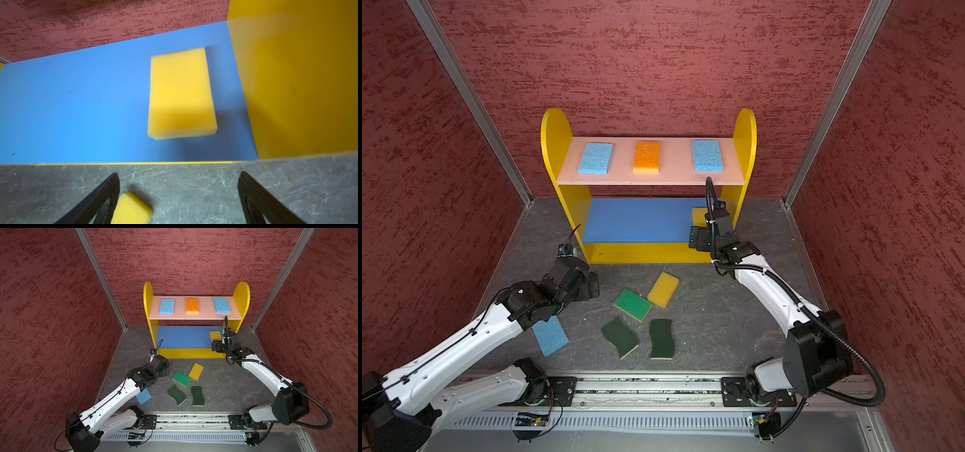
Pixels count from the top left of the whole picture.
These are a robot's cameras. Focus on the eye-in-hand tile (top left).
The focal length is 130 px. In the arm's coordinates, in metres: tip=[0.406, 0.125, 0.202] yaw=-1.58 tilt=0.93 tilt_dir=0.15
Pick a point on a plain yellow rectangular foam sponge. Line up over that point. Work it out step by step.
Plain yellow rectangular foam sponge: pixel (181, 93)
Going straight down, the gripper lands at: (196, 177)
Gap right in the picture ≈ 0.001 m
Gap up in the picture ≈ 0.080 m
Picture right, in the arm's axes = (cos(yaw), sin(yaw)) = (cos(-1.58), sin(-1.58)) = (-0.009, -1.000)
Picture up, in the arm's axes = (-sin(yaw), cos(yaw)) = (1.000, -0.009)
Move = gap right × picture right + gap up × picture up = 0.001 × (-0.009, -1.000) + 0.080 × (1.000, -0.009) = (0.080, -0.002) m
New position = tip + move = (0.406, 0.125) + (0.080, -0.002) = (0.486, 0.123) m
Distance to move = √(0.080² + (-0.002)²) = 0.080 m
Lined up before moving (within 0.02 m)? 0.080 ≥ 0.02, so no
